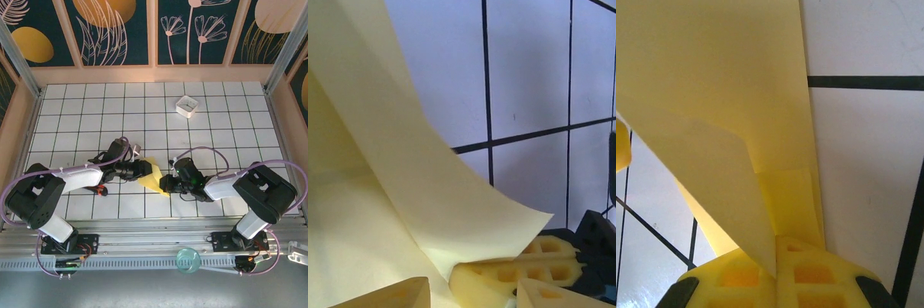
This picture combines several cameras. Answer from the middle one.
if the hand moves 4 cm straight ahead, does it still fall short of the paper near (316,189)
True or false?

False.

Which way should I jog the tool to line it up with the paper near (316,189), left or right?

Left.

